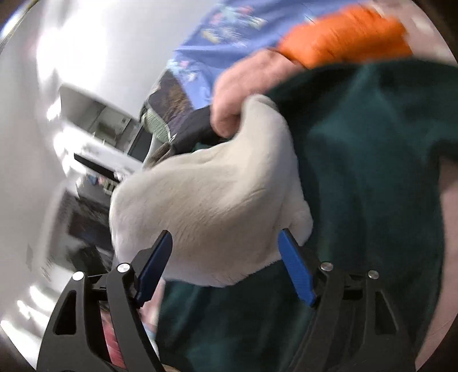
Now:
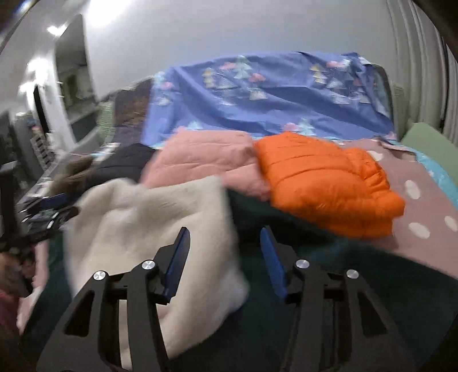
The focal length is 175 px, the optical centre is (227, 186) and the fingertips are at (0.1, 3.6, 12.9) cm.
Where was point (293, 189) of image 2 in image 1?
[311, 48]
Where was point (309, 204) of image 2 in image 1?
[326, 51]
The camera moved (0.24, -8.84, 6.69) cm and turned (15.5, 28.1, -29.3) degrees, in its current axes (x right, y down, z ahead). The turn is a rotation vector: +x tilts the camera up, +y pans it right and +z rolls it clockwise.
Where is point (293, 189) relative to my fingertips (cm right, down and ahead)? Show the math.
Same point in image 1: (311, 48)
Lens distortion: too large to triangulate
Depth by eye ≈ 20.8 cm
Right of the camera ≈ 8.2 cm
Down from the camera ≈ 0.5 cm
Offset = (right, down, depth) - fingertips = (8.2, 0.5, 20.8) - (0.1, 3.6, 12.9) = (8.1, -3.1, 7.9) cm
Between the fingers? no
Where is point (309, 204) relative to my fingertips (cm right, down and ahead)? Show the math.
Same point in image 1: (326, 51)
Lens distortion: too large to triangulate
Depth by eye ≈ 19.5 cm
Right of the camera ≈ 9.9 cm
Down from the camera ≈ 2.2 cm
Offset = (right, down, depth) - fingertips = (9.9, 2.2, 19.5) - (0.1, 3.6, 12.9) = (9.8, -1.4, 6.6) cm
Between the fingers? no
